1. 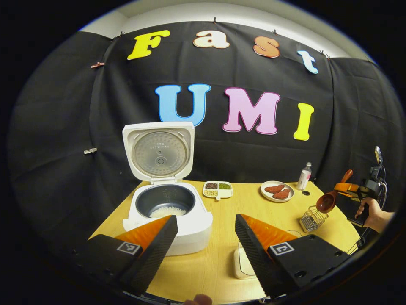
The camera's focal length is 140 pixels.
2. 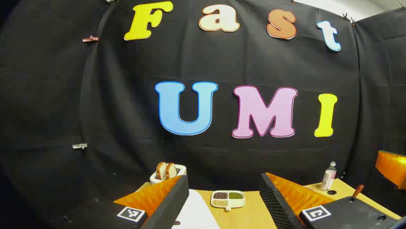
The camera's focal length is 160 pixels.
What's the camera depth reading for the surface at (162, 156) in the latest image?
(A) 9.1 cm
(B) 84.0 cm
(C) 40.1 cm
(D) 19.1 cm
(B)
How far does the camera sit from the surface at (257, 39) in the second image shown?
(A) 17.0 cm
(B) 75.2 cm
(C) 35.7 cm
(B)
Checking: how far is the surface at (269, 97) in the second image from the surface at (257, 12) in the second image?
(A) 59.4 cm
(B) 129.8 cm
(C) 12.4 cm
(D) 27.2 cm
(A)
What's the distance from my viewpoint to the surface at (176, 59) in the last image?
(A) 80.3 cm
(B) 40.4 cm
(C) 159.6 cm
(A)
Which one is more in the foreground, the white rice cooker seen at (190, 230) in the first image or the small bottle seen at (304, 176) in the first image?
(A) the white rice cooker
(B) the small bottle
(A)
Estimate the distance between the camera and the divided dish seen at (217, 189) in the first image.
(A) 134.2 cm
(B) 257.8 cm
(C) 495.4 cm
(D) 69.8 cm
(D)
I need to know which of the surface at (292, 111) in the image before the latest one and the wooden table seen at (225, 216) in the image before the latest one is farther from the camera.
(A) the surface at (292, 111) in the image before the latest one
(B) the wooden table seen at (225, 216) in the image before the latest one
(A)
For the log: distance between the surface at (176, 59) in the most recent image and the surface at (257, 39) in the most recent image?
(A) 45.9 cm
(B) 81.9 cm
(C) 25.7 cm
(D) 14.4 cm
(A)
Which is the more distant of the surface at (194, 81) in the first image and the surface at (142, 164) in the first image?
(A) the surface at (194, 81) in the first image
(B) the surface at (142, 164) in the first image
(A)
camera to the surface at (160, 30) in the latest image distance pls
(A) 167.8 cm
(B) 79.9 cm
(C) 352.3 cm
(B)
